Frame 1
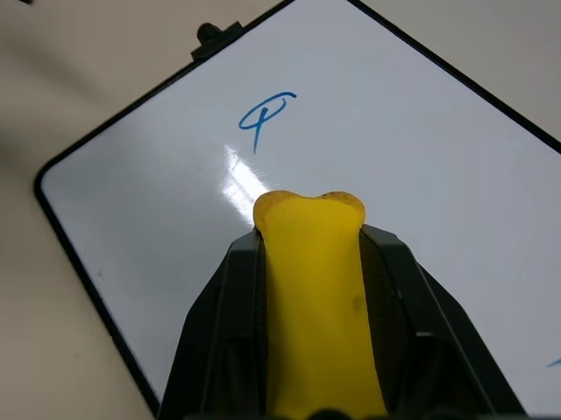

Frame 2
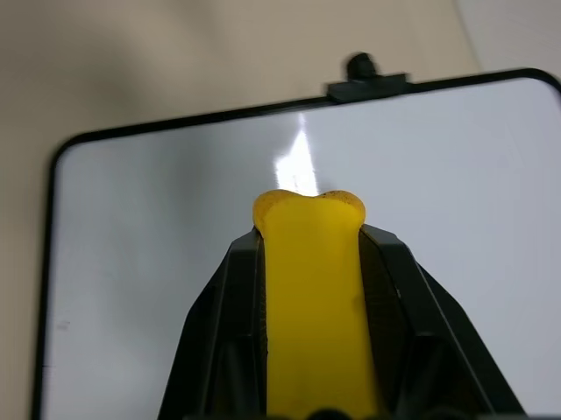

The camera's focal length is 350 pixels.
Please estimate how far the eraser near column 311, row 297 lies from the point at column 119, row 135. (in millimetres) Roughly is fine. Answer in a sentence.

The straight-line distance between the eraser near column 311, row 297 and the point at column 119, row 135 is 97 millimeters.

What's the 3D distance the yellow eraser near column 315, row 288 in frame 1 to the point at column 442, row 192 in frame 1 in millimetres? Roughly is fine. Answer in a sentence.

A straight line from the yellow eraser near column 315, row 288 in frame 1 to the point at column 442, row 192 in frame 1 would be 98 millimeters long.

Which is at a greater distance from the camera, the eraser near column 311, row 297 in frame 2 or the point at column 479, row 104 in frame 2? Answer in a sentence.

Comparing the point at column 479, row 104 in frame 2 and the eraser near column 311, row 297 in frame 2, the more distant object is the point at column 479, row 104 in frame 2.

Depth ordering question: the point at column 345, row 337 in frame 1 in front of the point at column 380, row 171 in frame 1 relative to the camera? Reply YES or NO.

YES.

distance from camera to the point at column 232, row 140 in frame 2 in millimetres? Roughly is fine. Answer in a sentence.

The distance between the lens and the point at column 232, row 140 in frame 2 is 130 millimeters.

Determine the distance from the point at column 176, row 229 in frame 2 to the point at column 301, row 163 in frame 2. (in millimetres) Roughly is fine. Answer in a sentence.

The point at column 176, row 229 in frame 2 and the point at column 301, row 163 in frame 2 are 51 millimeters apart.

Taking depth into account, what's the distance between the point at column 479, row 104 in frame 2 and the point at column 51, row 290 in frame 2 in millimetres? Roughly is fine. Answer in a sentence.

The distance of the point at column 479, row 104 in frame 2 from the point at column 51, row 290 in frame 2 is about 169 millimeters.

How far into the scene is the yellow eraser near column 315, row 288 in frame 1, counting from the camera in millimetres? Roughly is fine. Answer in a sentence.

The yellow eraser near column 315, row 288 in frame 1 is at a depth of 88 millimeters.

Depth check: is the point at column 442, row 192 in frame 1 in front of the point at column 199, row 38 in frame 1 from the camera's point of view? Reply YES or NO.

YES.

